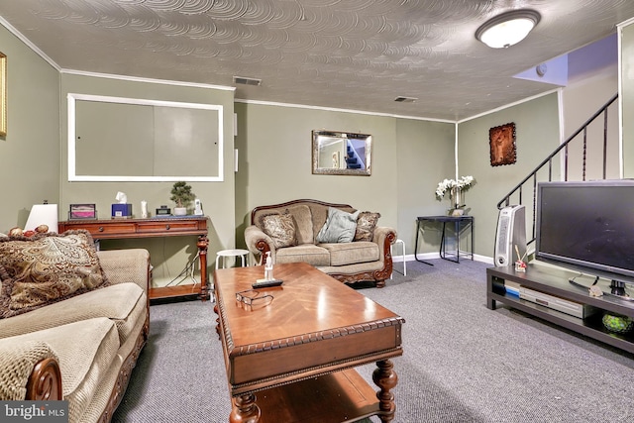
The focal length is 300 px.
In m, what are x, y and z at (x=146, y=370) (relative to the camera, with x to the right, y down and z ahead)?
(-1.08, 1.00, 1.87)

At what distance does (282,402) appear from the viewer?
1.37 metres

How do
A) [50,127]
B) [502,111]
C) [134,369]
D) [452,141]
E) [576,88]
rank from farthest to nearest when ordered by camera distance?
1. [452,141]
2. [502,111]
3. [576,88]
4. [50,127]
5. [134,369]

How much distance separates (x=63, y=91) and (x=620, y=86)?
5.26m

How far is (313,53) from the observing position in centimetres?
282

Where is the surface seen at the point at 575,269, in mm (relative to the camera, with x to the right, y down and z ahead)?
(2091, 474, 2404)

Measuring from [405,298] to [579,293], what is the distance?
1.44 meters

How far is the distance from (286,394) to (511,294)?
2.46 meters

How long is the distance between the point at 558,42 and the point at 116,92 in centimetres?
445

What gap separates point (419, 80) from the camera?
3.53m

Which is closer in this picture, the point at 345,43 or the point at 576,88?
the point at 345,43

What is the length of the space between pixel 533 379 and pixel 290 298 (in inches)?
59.3

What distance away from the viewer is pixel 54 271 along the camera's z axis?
163 cm

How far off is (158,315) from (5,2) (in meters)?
2.63

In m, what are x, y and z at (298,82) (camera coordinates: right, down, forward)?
(-0.22, -1.53, 3.53)

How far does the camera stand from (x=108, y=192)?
3318 millimetres

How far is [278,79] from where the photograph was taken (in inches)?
135

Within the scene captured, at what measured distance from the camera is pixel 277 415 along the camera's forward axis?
129cm

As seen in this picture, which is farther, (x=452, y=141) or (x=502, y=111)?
(x=452, y=141)

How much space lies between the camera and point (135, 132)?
3398mm

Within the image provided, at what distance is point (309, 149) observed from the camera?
14.7ft

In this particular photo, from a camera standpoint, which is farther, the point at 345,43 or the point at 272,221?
the point at 272,221

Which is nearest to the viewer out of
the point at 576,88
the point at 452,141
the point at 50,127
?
the point at 50,127
